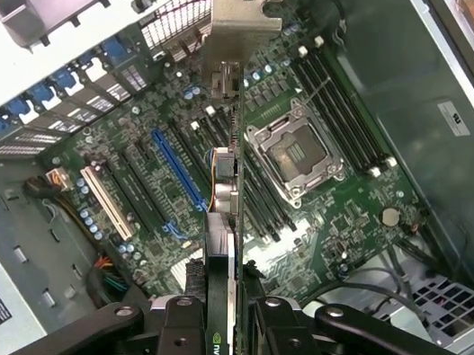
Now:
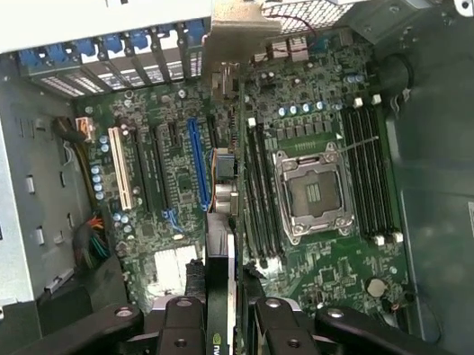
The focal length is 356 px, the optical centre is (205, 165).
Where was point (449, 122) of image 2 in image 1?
[389, 37]
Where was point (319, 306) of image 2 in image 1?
[344, 255]
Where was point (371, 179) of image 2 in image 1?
[344, 117]
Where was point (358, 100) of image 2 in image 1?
[302, 48]
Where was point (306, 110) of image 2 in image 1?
[257, 78]
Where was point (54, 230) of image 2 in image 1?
[63, 286]
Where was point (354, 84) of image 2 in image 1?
[293, 35]
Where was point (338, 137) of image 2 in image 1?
[298, 90]
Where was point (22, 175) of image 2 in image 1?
[8, 250]
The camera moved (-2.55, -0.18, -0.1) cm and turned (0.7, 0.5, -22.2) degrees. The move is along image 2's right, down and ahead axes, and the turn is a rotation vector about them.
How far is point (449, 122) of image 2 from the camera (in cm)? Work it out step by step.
Match in image 1: (389, 37)
Lens distortion: small
Without the rotation = (389, 37) rotated by (-0.7, -0.5, 22.2) degrees = (418, 120)
Parallax in x = 418 − 449 = -31 px
Pixels from centre = 418 − 205 = 213 px
Depth = (focal length × move right − pixels from centre × move ahead) / parallax = (356 × (-2.55) − 213 × (-0.1)) / (-31) = (-907.8 − (-21.3)) / (-31) = -886.5 / (-31) = 28.6 cm
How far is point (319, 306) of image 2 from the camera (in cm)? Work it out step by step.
Match in image 1: (344, 255)
Lens distortion: small
Without the rotation = (344, 255) rotated by (-0.7, -0.5, 22.2) degrees = (296, 305)
Parallax in x = 296 − 319 = -23 px
Pixels from centre = 296 − 205 = 91 px
Depth = (focal length × move right − pixels from centre × move ahead) / parallax = (356 × (-2.55) − 91 × (-0.1)) / (-23) = (-907.8 − (-9.1)) / (-23) = -898.7 / (-23) = 39.1 cm
